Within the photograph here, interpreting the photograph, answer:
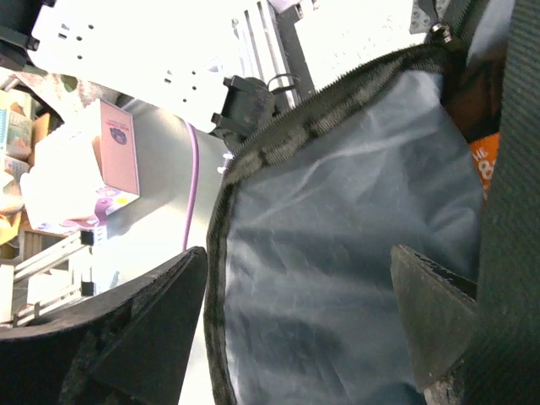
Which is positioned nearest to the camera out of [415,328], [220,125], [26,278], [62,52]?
[415,328]

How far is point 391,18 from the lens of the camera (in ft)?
1.720

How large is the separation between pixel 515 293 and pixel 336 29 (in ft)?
1.959

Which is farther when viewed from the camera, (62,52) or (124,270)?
(124,270)

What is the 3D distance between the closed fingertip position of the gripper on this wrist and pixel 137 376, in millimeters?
77

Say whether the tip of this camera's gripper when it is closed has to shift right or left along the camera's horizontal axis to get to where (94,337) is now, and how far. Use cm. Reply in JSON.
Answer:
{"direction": "left", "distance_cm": 4.5}

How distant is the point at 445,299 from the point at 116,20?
1.418 feet

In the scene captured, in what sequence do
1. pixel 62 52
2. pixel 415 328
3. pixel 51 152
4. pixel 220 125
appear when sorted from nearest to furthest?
pixel 415 328 < pixel 62 52 < pixel 220 125 < pixel 51 152

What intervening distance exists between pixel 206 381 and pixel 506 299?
558 millimetres

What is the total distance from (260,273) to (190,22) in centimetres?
64.9

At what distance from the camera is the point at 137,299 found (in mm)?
90

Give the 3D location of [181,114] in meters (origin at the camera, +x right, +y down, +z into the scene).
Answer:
(-0.103, -0.104, 0.442)

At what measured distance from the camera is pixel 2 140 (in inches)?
72.22

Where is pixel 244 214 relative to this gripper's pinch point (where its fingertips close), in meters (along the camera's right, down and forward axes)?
(-0.027, -0.013, 0.070)

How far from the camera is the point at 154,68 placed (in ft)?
1.360

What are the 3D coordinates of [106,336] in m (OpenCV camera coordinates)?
(-0.033, 0.027, 0.075)

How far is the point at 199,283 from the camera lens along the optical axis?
138 millimetres

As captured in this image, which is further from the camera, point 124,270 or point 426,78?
point 124,270

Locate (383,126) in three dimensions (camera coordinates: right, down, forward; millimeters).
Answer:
(63, -42, 197)

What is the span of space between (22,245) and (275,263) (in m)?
2.270

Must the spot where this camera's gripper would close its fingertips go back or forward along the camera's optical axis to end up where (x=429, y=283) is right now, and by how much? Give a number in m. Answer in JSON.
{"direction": "back", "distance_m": 0.049}

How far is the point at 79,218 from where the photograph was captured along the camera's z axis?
2.445 ft

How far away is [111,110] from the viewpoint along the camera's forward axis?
770 mm

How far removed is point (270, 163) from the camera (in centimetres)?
21.2

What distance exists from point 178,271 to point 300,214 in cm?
11.1

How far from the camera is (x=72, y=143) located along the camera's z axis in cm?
74.1

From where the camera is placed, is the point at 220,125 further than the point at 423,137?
Yes
